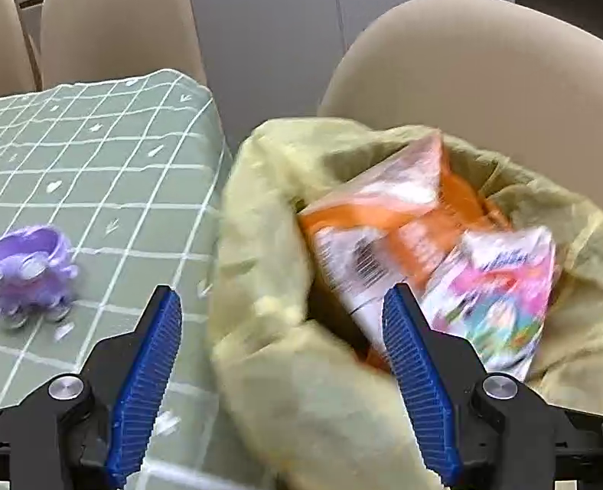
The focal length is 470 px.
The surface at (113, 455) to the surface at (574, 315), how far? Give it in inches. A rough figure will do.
Approximately 10 inches.
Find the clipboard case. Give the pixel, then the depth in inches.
This image doesn't seem to have a clipboard case in it.
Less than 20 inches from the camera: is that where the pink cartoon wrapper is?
Yes.
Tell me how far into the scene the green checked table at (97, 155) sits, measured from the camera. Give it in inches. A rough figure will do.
Approximately 17 inches.
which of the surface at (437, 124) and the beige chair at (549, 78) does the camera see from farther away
The surface at (437, 124).
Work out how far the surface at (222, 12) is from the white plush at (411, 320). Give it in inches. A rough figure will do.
This photo doesn't show any white plush.
